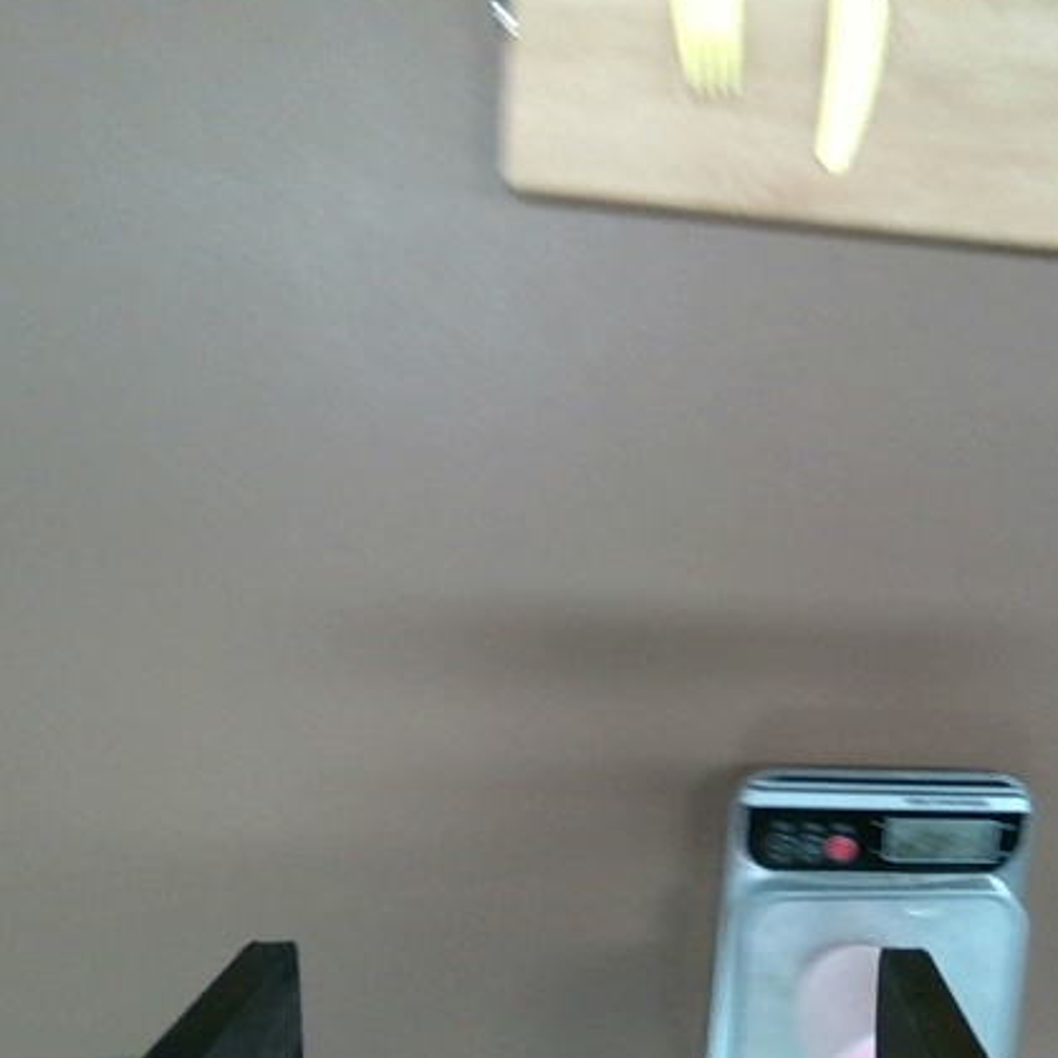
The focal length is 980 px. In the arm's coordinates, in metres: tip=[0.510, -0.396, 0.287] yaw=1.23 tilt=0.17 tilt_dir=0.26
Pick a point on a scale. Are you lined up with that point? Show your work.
Scale: pixel (852, 864)
Where the gripper would land: (566, 593)
Error right in the image: about 0.129 m
Error up in the image: about -0.134 m
Image right, in the arm's axes = (cos(yaw), sin(yaw)) = (cos(1.23), sin(1.23)) = (0.334, 0.942)
Image up, in the arm's axes = (-sin(yaw), cos(yaw)) = (-0.942, 0.334)
Move = error right * image right + error up * image up = 0.129 * (0.334, 0.942) + (-0.134) * (-0.942, 0.334) = (0.169, 0.077) m
Goal = tip + move = (0.510, -0.396) + (0.169, 0.077) = (0.679, -0.319) m
Length of the move = sqrt(0.169^2 + 0.077^2) = 0.186 m
Lined up (within 0.02 m)? 0.186 >= 0.02, so no
